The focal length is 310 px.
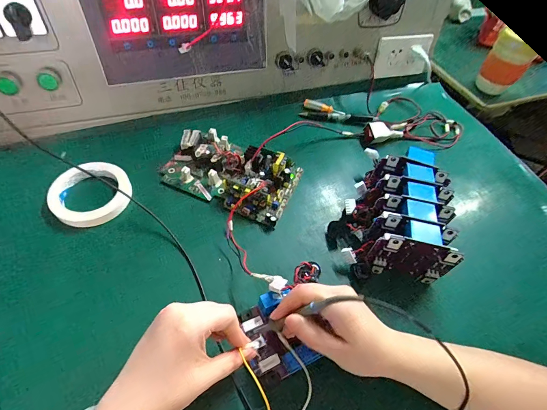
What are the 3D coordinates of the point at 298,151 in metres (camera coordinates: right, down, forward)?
(0.044, -0.097, 0.558)

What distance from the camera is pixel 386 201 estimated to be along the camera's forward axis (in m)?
0.398

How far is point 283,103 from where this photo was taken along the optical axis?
1.931 ft

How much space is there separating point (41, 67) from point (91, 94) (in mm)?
65

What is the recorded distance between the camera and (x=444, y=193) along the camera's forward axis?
1.333ft

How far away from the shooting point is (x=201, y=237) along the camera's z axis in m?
0.426

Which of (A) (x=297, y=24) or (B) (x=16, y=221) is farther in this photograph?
(A) (x=297, y=24)

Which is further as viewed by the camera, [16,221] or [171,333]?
[16,221]

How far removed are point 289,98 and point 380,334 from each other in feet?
1.464

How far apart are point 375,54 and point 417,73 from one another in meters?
0.109

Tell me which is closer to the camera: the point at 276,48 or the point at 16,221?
the point at 16,221

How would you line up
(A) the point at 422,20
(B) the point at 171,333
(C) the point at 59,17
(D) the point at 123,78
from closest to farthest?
(B) the point at 171,333 < (C) the point at 59,17 < (D) the point at 123,78 < (A) the point at 422,20

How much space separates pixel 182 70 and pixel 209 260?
0.314 meters

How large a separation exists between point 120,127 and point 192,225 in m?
0.235

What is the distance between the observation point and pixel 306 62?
0.556 meters

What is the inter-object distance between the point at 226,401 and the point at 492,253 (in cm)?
60.2

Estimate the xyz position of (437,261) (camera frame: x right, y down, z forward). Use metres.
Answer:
(0.199, 0.069, 0.374)

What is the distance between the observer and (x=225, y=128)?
0.573 m

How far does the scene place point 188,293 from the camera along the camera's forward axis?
388 millimetres

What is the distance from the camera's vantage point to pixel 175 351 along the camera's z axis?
0.804ft

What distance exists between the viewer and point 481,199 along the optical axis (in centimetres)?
50.3

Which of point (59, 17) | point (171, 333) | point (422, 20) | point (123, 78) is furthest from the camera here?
point (422, 20)

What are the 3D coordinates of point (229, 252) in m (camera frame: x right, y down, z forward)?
(-0.059, 0.064, 0.413)
